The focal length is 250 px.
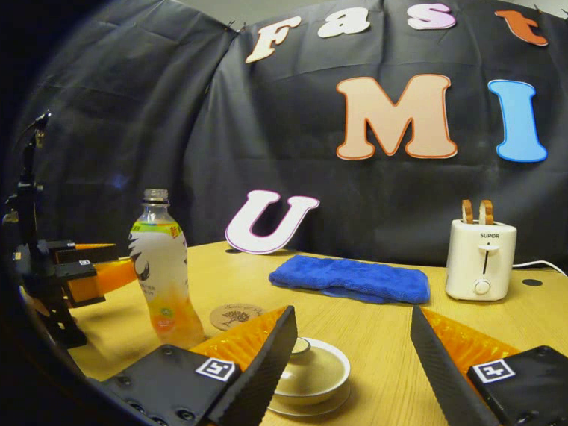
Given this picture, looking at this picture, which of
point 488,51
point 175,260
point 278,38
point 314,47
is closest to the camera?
point 175,260

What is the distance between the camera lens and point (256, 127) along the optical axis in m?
0.938

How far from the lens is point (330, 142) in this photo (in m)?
0.751

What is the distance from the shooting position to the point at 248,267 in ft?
2.037

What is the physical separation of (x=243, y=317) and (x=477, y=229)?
414 millimetres

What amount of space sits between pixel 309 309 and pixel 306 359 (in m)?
0.229

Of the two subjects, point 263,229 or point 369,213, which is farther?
point 263,229

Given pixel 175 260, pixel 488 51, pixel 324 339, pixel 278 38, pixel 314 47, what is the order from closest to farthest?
pixel 175 260
pixel 324 339
pixel 488 51
pixel 314 47
pixel 278 38

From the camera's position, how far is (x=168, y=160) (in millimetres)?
1041

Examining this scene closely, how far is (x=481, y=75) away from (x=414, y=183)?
1.599 ft

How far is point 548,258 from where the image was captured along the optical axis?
33.3cm

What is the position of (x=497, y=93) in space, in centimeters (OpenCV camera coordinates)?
(59.3, -42.2, 41.2)

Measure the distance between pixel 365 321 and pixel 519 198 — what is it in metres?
0.546

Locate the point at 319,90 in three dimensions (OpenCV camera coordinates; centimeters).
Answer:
(9.6, -50.8, 77.4)

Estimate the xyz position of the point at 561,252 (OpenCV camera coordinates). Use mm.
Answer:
(716, 139, 300)

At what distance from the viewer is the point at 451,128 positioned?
52.1cm

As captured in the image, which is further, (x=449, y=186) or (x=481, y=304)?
(x=449, y=186)

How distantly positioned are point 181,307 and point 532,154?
82.0 cm

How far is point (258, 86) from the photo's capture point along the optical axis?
3.161 ft

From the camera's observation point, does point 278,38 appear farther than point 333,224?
Yes

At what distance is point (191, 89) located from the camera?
107.5 cm

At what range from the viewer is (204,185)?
108.4 cm

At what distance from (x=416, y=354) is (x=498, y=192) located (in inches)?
21.36
